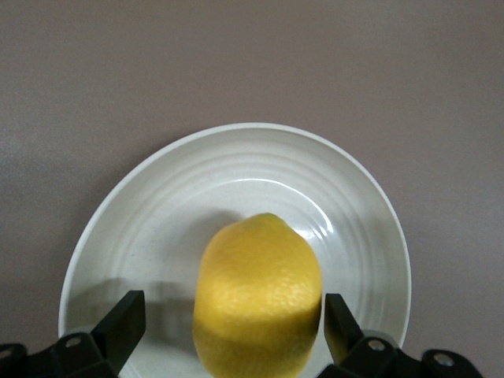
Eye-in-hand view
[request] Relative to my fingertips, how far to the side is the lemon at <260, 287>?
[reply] Right 0.5 inches.
